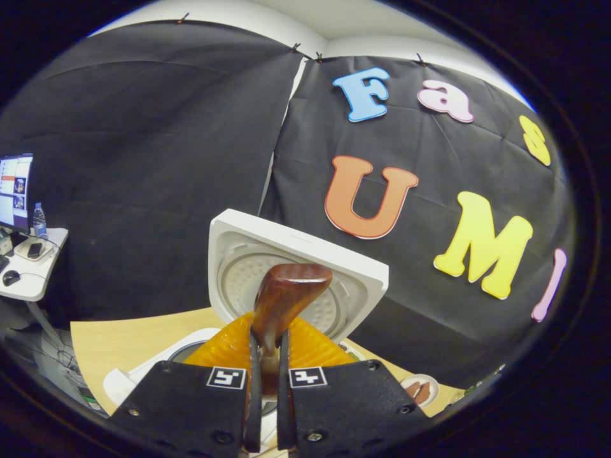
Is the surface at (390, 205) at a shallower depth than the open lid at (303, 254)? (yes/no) No
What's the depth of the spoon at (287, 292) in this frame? That's 8.5cm.
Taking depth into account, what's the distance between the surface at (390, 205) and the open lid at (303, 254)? Estimated: 57.0cm.
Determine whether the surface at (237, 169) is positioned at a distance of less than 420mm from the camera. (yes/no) No
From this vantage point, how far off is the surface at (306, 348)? Depth: 9.2cm.
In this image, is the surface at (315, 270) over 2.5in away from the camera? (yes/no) Yes
